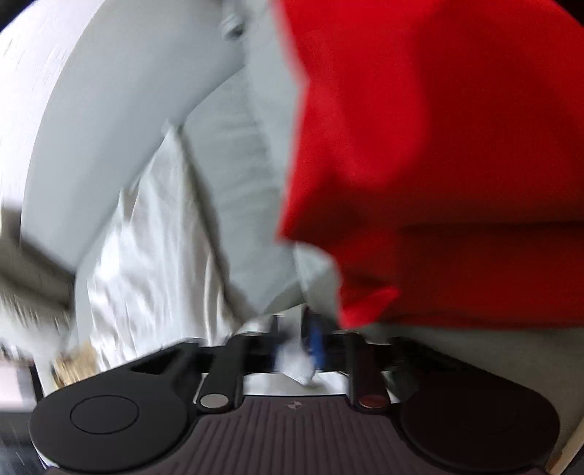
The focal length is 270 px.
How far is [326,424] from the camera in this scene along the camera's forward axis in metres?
0.050

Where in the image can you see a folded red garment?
(438, 145)

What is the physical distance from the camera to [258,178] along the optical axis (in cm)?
24.7

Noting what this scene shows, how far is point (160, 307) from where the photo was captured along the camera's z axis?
27.3cm

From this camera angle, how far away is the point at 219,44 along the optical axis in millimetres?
280

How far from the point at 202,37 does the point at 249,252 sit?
0.314m

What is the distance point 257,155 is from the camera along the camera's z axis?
0.827 feet

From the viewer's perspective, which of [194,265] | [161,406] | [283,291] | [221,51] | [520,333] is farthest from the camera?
[221,51]

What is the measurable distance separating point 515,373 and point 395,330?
0.062 metres

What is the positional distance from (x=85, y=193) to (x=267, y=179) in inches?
19.33

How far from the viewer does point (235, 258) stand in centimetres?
23.1

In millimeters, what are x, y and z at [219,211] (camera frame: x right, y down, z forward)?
(-72, -45, 253)

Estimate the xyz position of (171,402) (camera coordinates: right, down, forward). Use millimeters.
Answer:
(-29, 34, 53)

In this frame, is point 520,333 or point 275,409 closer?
point 275,409

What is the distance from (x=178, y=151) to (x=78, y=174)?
1.107 ft

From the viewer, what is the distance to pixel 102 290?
0.420 meters

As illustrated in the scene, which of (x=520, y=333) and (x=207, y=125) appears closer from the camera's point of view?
(x=520, y=333)

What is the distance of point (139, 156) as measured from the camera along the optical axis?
0.411 metres
